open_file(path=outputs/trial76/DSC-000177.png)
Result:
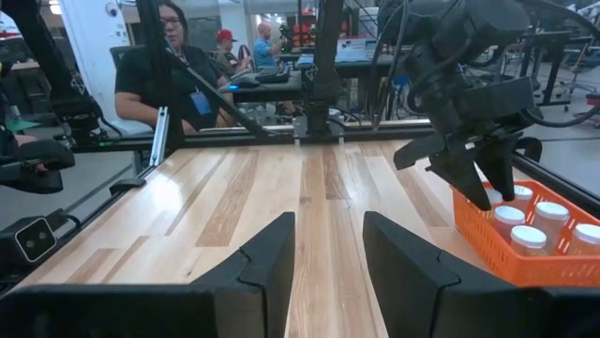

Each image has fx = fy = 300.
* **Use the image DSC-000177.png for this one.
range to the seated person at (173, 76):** 0.729 metres
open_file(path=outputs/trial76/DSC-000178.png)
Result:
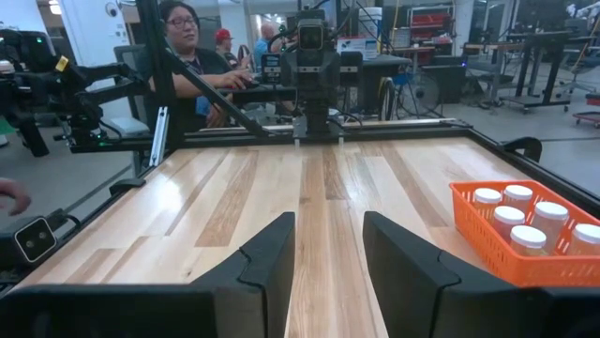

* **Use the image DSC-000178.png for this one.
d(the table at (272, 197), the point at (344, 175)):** 0.151 metres
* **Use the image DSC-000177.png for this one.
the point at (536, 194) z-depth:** 0.382 metres
